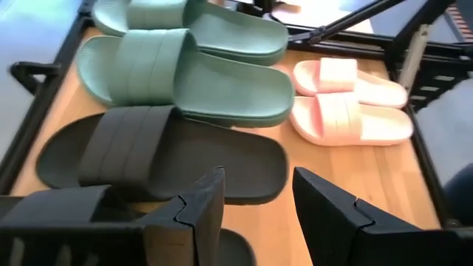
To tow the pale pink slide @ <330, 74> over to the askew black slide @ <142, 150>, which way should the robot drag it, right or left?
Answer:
Left.
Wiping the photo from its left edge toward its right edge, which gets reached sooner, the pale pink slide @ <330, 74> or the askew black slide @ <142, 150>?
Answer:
The askew black slide.
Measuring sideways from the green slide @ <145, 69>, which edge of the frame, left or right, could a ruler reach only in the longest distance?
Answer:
Right.
